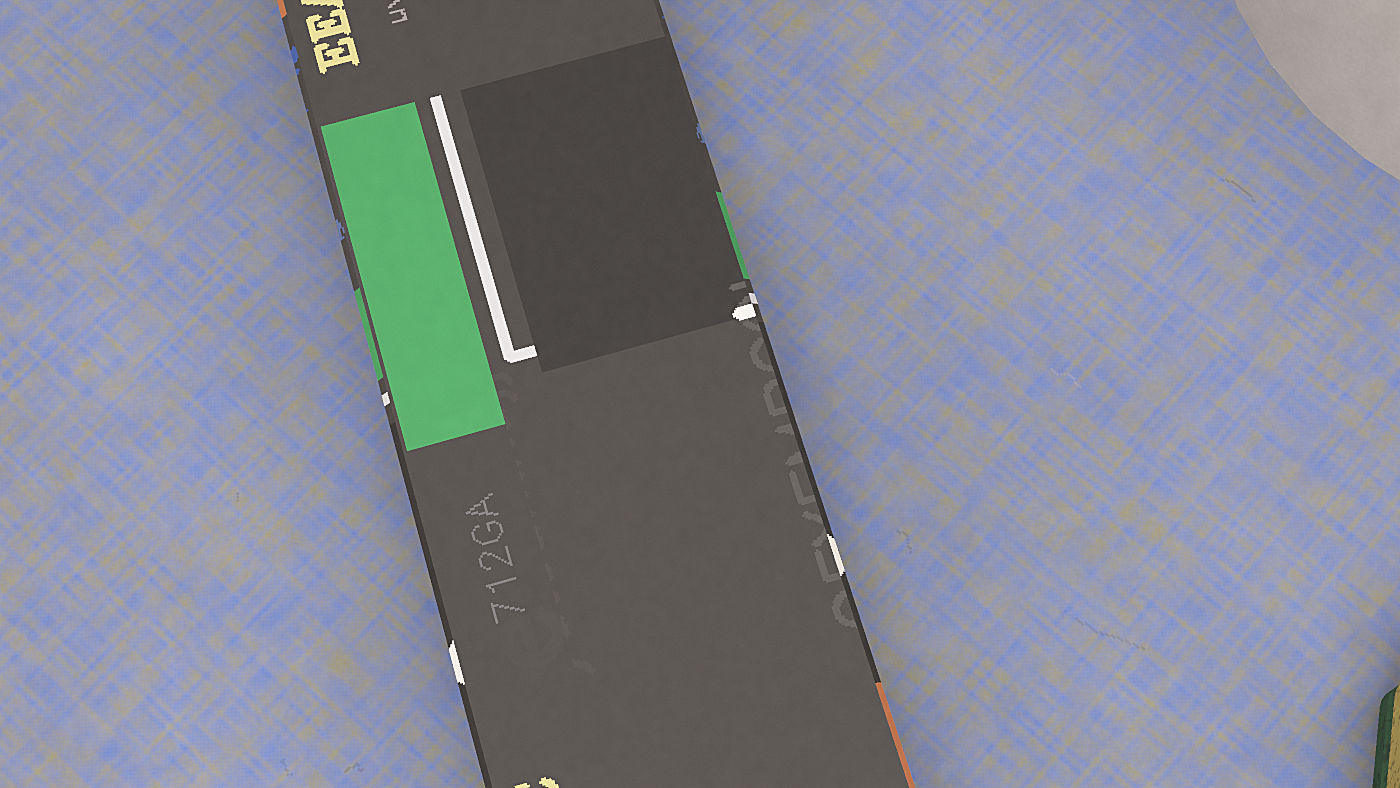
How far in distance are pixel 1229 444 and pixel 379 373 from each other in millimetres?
120

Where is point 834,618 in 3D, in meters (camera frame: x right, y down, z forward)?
(0.016, 0.027, 0.275)

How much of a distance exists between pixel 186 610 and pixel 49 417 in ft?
0.114

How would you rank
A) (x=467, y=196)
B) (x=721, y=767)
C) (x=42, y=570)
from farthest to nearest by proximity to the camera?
(x=42, y=570), (x=467, y=196), (x=721, y=767)

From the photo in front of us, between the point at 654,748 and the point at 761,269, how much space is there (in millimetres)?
86

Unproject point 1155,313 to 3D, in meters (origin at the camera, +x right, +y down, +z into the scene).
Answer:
(0.065, -0.011, 0.329)

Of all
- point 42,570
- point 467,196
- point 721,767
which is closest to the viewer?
point 721,767

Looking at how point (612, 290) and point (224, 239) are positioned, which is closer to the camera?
point (612, 290)

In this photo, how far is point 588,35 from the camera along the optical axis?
0.301 m

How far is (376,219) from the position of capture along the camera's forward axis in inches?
11.51

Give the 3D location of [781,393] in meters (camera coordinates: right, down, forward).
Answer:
(0.010, 0.000, 0.285)

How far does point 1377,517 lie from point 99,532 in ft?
0.577

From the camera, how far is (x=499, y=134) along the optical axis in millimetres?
296

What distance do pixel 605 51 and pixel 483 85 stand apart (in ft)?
0.054

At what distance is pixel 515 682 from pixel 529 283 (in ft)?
0.166

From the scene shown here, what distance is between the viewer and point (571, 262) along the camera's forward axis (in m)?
0.290

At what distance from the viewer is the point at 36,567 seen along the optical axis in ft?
1.038

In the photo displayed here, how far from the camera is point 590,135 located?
296 millimetres

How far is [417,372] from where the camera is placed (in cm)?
28.5

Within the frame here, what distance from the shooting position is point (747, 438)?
283 mm

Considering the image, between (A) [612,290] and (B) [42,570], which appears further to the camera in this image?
(B) [42,570]

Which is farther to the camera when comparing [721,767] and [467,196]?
[467,196]

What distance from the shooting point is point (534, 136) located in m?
0.296
